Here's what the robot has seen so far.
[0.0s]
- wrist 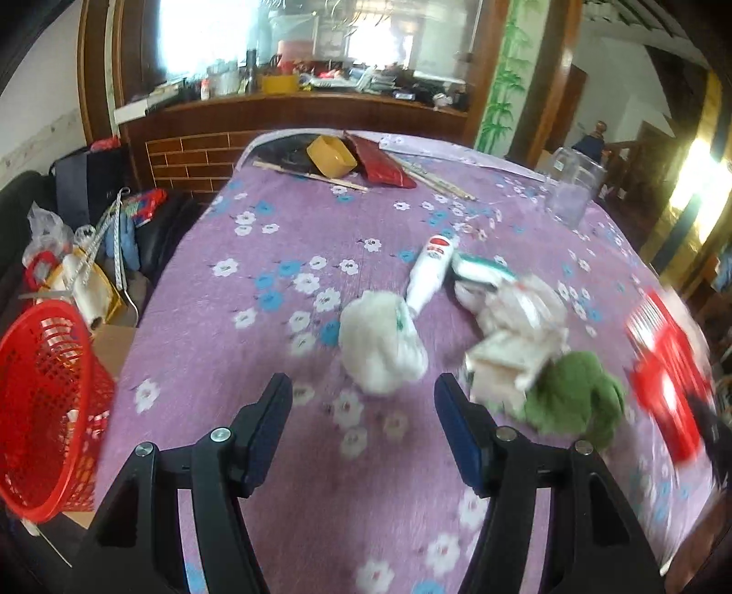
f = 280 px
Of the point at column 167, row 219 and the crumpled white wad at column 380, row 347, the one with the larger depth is the point at column 167, row 219.
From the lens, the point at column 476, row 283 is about twenty-three centimetres away.
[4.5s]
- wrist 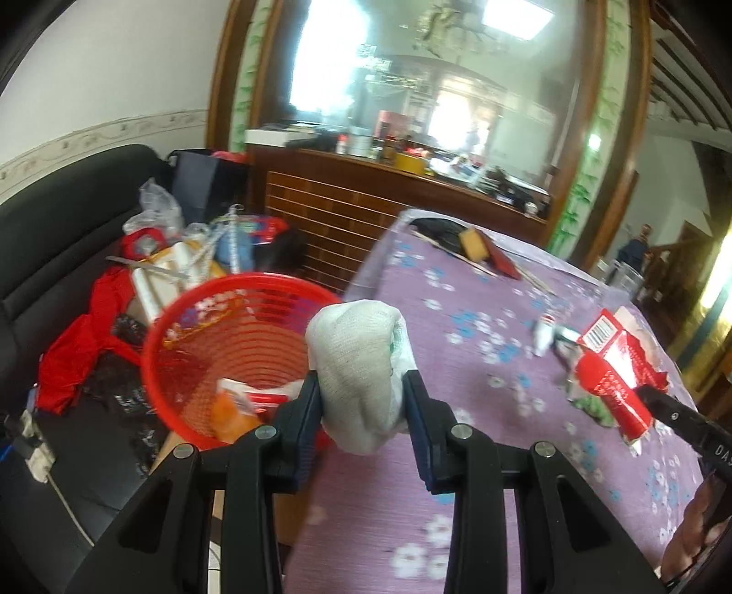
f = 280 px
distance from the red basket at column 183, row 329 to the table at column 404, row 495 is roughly twenty-five centimetres
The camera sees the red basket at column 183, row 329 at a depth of twenty-four centimetres.
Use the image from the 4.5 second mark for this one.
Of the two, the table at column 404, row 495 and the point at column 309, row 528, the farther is the table at column 404, row 495.
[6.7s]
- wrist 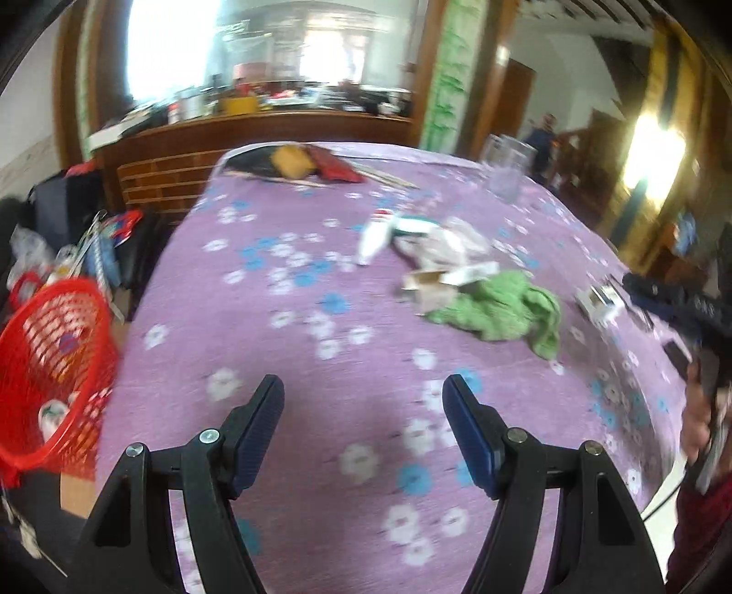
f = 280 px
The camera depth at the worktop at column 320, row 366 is twenty-one centimetres.
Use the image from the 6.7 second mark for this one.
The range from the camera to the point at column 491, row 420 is eight centimetres.
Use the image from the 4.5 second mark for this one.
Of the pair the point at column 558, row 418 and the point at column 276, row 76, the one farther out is the point at column 276, row 76.
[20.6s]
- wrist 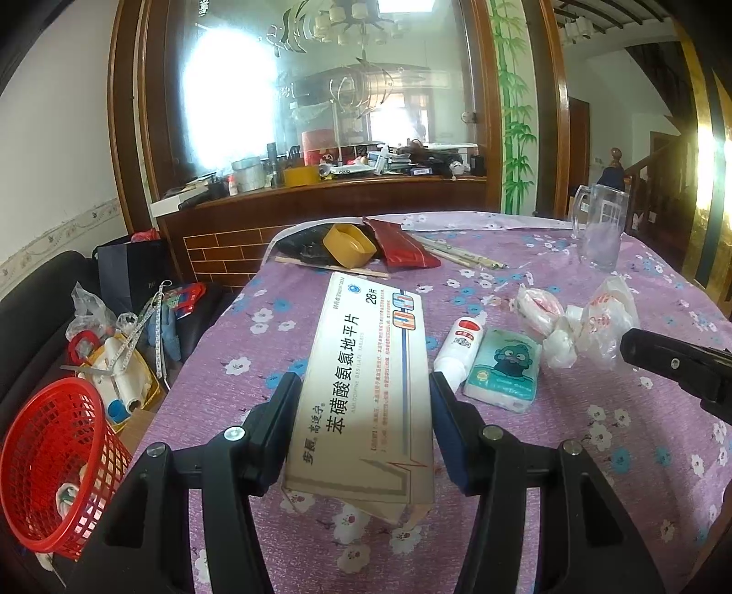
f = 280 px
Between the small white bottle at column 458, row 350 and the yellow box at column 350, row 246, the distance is twenty-three centimetres.
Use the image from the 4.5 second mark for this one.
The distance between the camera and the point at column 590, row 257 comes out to eighty-six centimetres.
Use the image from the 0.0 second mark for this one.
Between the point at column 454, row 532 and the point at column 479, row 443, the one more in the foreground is the point at column 479, row 443.
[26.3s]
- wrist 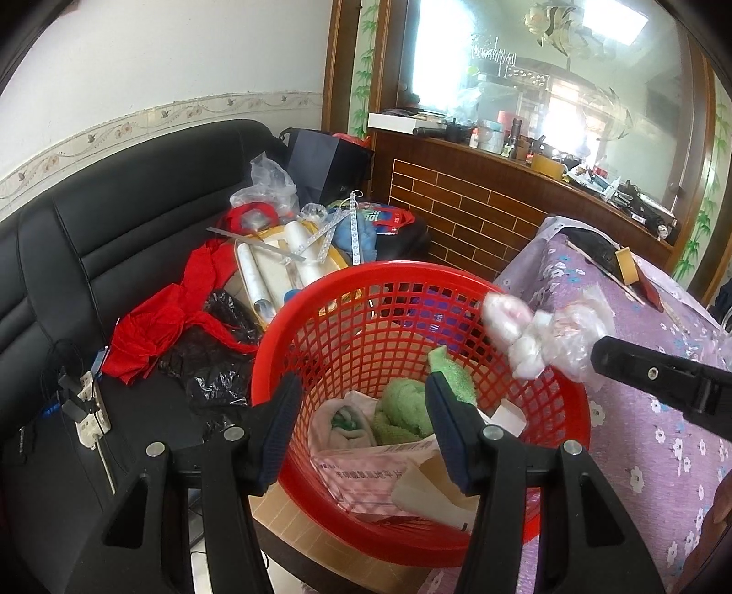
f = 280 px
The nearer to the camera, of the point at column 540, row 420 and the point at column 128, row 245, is the point at column 540, row 420.
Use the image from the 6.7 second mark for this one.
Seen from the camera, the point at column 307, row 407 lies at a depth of eighteen centimetres.
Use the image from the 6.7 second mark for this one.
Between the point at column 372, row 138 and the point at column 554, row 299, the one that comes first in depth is the point at column 554, row 299.
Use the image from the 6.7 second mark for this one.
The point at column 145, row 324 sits twenty centimetres from the camera.
